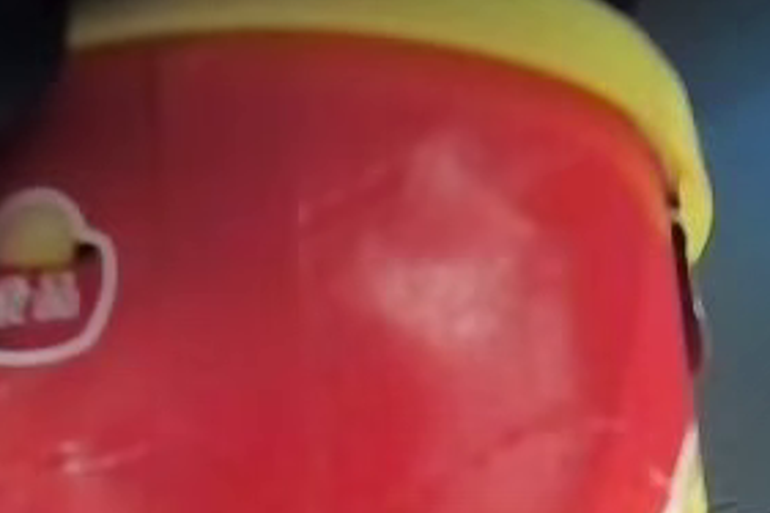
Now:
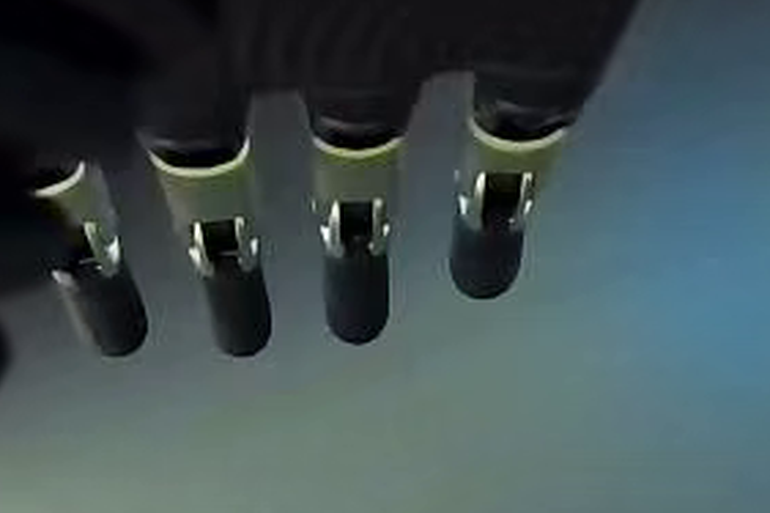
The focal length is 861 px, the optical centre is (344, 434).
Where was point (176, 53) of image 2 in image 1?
on the gripper
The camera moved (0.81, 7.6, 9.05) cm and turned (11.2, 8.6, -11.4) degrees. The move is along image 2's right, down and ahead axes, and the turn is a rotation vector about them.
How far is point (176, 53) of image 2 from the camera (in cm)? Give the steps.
Match in image 1: it moves with the camera, so can't triangulate
Depth ≈ 6.3 cm
